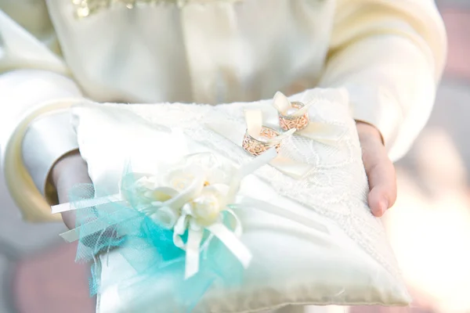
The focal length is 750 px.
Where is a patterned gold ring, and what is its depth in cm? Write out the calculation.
Location: (260, 143)
Edges: (243, 147), (278, 134)
Apparent size = √((278 - 243)² + (147 - 134)²) = 37 px
True size ≈ 2.1 cm
Distance = focal length · true size / apparent size = 750 · 2.1 / 37 = 42.6 cm
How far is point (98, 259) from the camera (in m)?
0.39
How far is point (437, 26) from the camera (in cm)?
55.2
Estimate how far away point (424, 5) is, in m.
0.54
